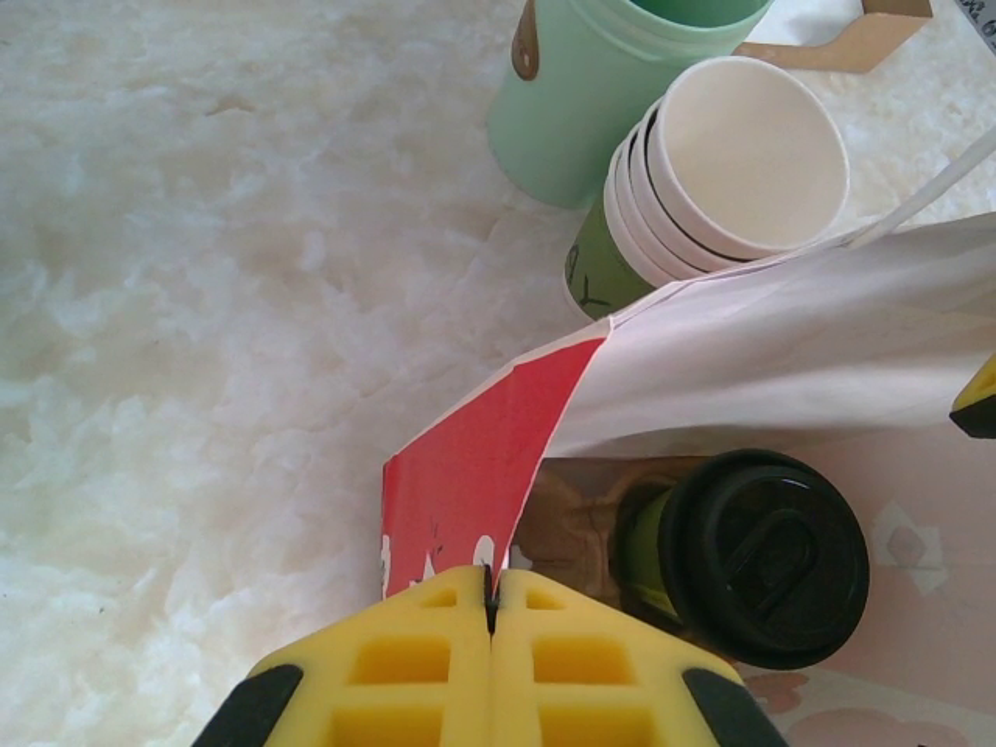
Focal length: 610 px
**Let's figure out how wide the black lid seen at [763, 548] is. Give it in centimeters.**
8.2 centimeters

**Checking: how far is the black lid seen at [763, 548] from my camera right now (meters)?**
0.241 meters

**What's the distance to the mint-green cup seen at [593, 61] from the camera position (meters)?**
0.284 meters

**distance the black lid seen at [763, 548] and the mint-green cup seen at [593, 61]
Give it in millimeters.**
228 millimeters

